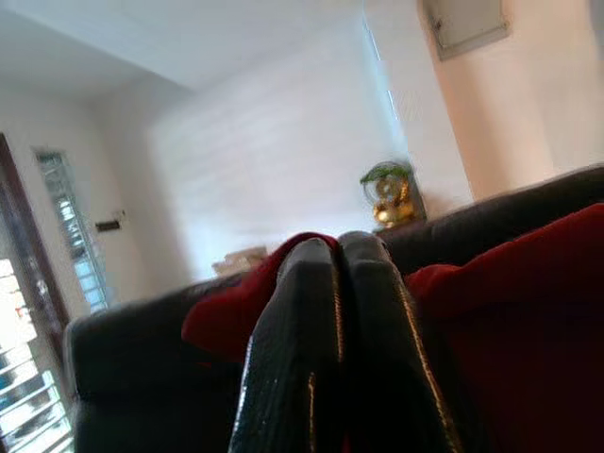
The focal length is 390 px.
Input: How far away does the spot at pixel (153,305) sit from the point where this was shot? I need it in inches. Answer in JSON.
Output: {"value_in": 32.2}
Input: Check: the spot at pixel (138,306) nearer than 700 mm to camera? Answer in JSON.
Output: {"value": false}
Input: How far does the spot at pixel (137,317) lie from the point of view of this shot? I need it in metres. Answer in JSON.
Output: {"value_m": 0.823}
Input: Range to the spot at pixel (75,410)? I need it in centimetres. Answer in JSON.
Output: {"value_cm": 86.8}
